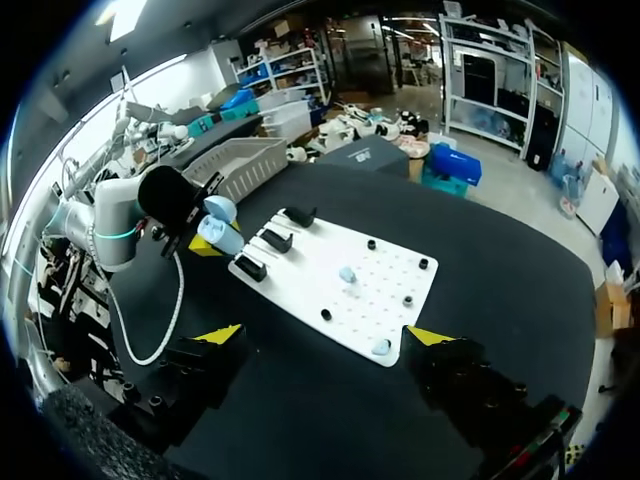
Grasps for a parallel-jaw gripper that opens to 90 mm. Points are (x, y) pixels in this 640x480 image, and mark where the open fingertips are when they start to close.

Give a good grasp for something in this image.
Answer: [[239, 284], [262, 257]]

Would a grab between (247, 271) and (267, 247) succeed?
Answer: No

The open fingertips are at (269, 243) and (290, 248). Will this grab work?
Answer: No

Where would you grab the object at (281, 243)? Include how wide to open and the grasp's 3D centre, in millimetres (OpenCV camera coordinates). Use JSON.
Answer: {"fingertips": [[261, 258], [287, 229]], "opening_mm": 67, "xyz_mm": [-81, -12, 340]}

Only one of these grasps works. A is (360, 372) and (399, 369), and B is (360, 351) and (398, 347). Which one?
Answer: B

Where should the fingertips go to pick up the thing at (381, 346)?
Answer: [[363, 349], [397, 354]]

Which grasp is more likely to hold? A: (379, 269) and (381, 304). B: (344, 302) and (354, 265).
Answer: B

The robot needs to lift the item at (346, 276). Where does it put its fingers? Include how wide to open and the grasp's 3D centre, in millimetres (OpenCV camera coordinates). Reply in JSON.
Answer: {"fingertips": [[333, 286], [362, 279]], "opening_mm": 38, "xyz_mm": [30, 41, 266]}

